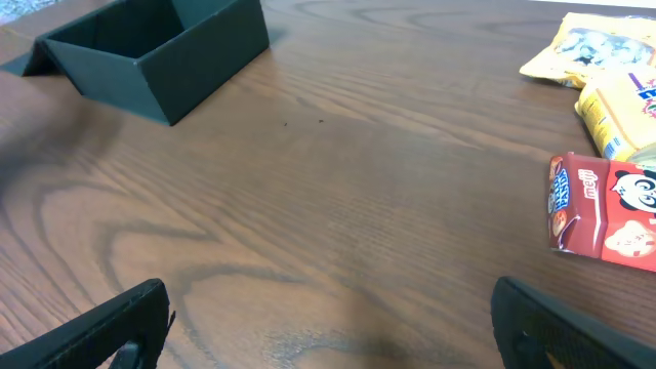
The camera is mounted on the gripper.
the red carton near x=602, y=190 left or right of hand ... right
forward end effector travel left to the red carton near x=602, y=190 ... 115 millimetres
